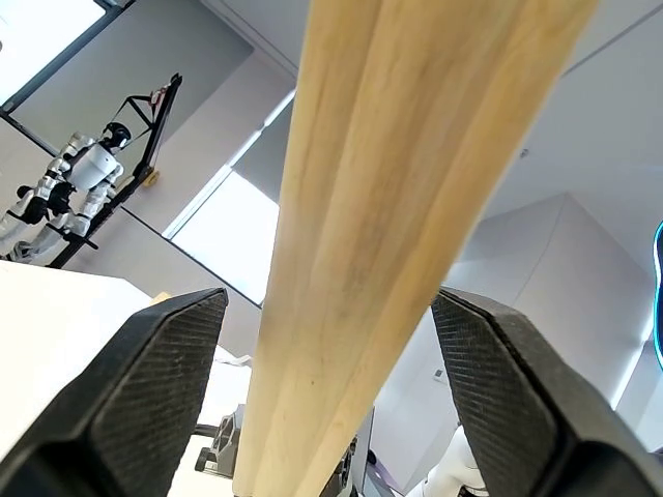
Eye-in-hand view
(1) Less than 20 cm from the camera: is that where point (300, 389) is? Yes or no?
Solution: yes
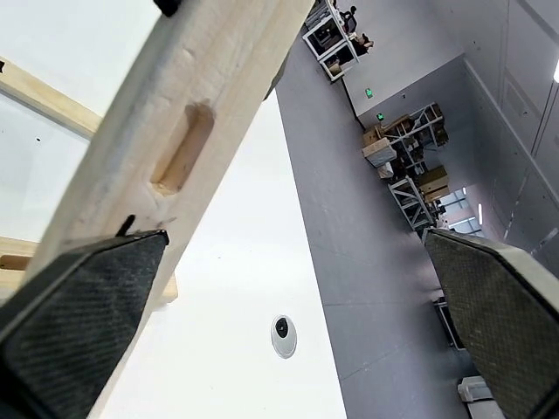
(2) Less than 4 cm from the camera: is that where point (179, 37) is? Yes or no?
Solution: no
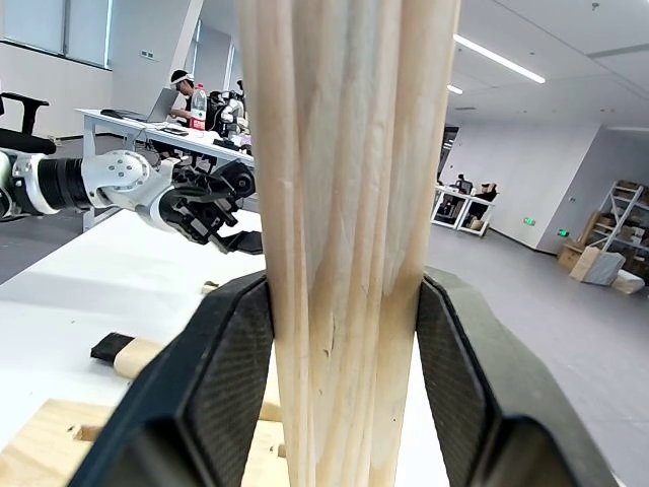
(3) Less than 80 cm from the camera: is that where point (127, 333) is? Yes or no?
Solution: yes
